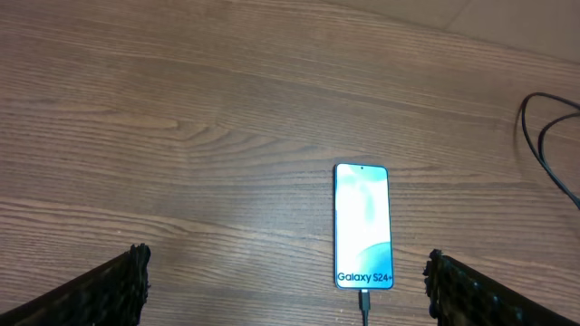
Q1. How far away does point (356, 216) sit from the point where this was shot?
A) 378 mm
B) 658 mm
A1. A)

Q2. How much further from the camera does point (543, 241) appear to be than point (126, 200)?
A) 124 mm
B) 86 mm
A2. B)

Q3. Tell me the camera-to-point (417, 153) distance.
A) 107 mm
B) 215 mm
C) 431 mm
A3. C)

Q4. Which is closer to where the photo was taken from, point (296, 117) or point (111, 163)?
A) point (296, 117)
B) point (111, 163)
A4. B)

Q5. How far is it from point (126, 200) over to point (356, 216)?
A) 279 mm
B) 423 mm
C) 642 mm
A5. A)

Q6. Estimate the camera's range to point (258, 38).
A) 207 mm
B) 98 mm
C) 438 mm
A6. C)

